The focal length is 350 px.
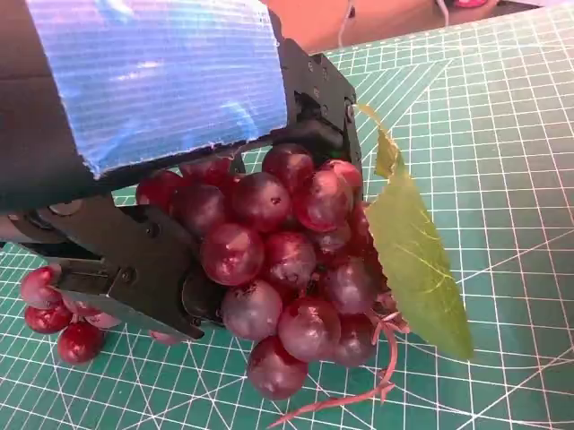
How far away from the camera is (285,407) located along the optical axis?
0.113 meters

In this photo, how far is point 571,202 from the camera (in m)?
0.125

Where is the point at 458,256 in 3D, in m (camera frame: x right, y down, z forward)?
(0.063, 0.014, 0.127)

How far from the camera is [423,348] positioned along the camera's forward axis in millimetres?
112

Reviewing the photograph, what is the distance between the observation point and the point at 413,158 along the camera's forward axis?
0.537 feet

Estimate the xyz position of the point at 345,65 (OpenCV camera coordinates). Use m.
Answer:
(0.040, -0.101, 0.234)

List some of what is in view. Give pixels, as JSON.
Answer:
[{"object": "grapes", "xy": [287, 270]}]

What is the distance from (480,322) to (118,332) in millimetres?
143

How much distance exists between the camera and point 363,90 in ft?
0.689

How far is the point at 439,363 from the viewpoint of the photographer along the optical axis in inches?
4.23

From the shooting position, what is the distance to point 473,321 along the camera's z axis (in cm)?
11.1

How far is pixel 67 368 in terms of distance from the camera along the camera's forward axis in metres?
0.151
